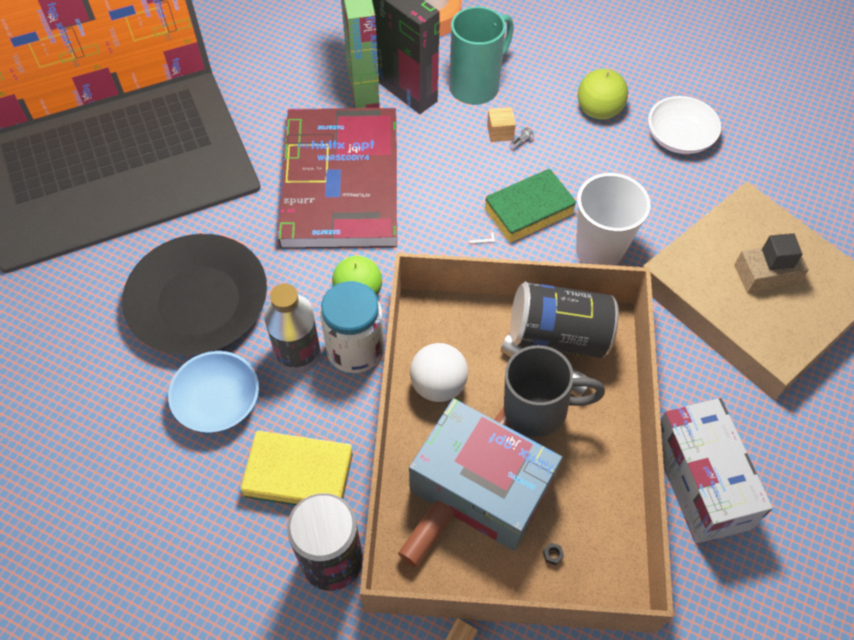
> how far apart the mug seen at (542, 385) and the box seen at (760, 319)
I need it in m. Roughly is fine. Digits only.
0.27
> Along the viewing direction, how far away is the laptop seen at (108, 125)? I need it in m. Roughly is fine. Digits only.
1.25
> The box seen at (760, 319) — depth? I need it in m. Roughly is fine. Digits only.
1.07
